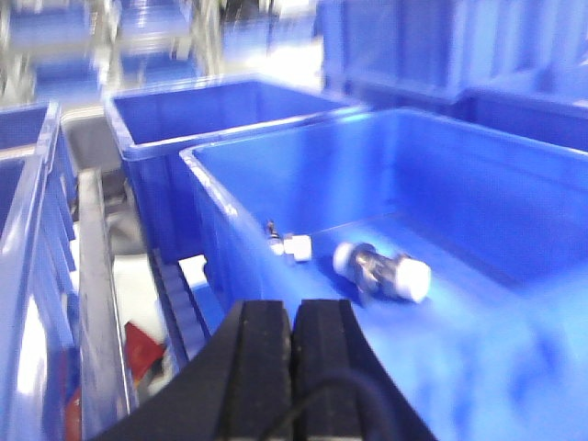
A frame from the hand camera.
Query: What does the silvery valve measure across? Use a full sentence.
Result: To fit around the silvery valve, the fingers should spread 4.1 cm.
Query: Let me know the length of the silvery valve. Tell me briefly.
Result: Along its longest axis, the silvery valve measures 10.6 cm.
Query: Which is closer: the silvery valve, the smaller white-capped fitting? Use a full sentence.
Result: The silvery valve and the smaller white-capped fitting differ in depth, and the closer of them is the silvery valve.
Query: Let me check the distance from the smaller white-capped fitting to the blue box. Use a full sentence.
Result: The Euclidean distance from the smaller white-capped fitting to the blue box measures 25.3 cm.
